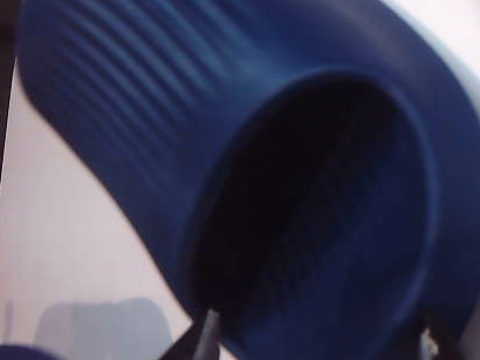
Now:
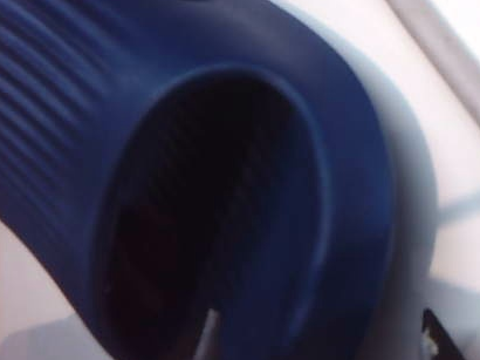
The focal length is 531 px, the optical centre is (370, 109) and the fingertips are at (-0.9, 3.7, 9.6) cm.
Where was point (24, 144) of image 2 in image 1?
[130, 110]
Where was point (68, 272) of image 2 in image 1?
[159, 234]
